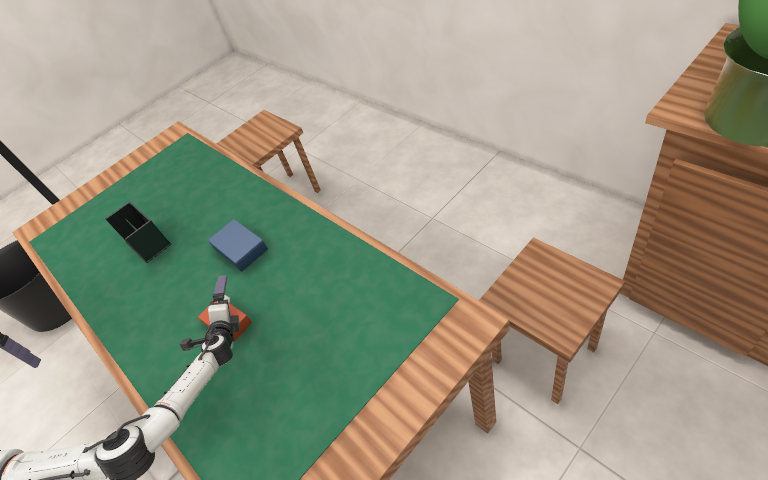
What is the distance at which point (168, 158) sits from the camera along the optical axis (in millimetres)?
2179

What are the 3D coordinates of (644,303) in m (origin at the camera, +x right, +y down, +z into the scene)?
(1.079, 0.263, 2.004)

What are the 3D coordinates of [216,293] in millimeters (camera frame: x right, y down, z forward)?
(-449, 143, 1297)

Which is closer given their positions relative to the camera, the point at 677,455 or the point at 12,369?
the point at 677,455

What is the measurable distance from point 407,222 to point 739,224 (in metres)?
1.560

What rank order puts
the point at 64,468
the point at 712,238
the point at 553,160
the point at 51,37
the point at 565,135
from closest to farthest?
the point at 64,468
the point at 712,238
the point at 565,135
the point at 553,160
the point at 51,37

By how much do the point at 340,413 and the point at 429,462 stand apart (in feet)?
2.630

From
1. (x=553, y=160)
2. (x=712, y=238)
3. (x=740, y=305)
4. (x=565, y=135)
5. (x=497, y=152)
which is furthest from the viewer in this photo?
(x=497, y=152)

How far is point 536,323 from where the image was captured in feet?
5.361

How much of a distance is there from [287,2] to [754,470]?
362.2cm

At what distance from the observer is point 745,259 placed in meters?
1.534

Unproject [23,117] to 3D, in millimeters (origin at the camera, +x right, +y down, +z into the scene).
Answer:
(-2679, -910, 3596)

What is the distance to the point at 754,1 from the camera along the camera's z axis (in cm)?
107.6

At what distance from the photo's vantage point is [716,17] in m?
1.691

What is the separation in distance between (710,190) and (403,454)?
118.6 centimetres

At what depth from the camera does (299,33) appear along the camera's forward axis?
3.601 m

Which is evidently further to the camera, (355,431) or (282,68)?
(282,68)

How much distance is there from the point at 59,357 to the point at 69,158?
78.98 inches

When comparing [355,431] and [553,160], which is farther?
[553,160]

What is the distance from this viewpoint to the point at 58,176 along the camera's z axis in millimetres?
3762

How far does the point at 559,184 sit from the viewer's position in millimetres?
2659

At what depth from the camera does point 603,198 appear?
2534mm

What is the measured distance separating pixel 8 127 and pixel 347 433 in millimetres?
3782
